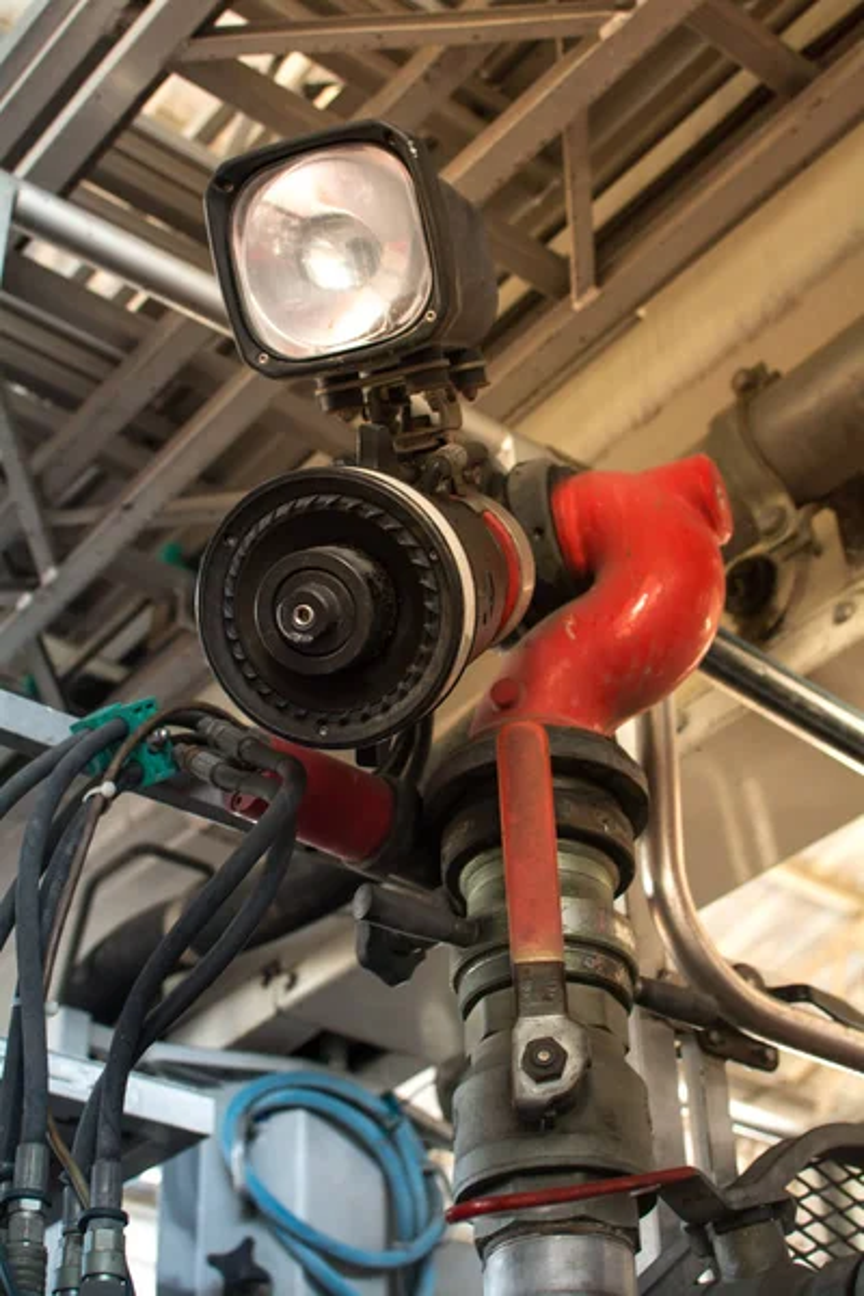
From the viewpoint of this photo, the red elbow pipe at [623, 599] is 171.0 centimetres away.
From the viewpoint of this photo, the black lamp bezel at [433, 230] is 162.3 centimetres away.
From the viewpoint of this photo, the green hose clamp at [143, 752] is 165.9 centimetres away.
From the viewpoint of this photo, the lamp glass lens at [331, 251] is 166.6 centimetres away.
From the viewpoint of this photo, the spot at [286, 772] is 159.9 centimetres away.
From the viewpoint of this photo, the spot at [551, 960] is 150.9 centimetres away.
